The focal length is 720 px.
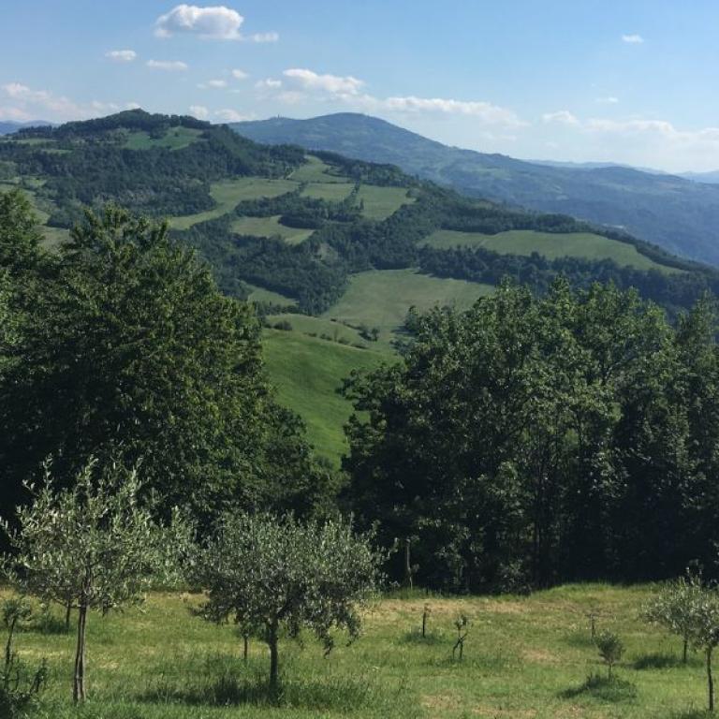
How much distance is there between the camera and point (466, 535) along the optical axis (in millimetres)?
40281

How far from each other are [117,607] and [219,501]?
28.0 meters

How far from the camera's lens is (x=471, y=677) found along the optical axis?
2383 cm

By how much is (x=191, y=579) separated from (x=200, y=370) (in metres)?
19.6

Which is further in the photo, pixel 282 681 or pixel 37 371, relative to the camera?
pixel 37 371

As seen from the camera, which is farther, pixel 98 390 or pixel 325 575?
pixel 98 390

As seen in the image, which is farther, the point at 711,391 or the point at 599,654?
the point at 711,391

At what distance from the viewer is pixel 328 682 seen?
19.9 meters

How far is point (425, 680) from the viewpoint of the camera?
74.2 feet

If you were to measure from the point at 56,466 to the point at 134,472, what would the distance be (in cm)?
2081

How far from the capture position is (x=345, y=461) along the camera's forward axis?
5028cm

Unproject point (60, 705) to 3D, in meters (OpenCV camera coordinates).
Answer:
(-6.20, 7.18, 14.88)

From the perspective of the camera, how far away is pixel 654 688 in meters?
23.2

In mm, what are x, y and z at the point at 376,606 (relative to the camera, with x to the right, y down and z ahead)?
(482, 6865, 19969)

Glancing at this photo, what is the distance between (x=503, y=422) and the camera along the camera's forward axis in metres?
42.4

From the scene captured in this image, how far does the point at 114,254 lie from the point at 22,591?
26871mm

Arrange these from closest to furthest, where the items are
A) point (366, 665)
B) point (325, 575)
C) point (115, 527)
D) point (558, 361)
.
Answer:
point (115, 527), point (325, 575), point (366, 665), point (558, 361)

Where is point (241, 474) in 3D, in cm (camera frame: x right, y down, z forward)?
(-683, 662, 4141)

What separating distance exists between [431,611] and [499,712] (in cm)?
1583

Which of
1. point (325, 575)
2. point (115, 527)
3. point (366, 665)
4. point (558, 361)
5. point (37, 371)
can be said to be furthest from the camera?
point (558, 361)

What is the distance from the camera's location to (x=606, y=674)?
81.6 ft

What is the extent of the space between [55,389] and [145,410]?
4.68 meters

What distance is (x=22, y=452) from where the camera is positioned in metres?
35.1
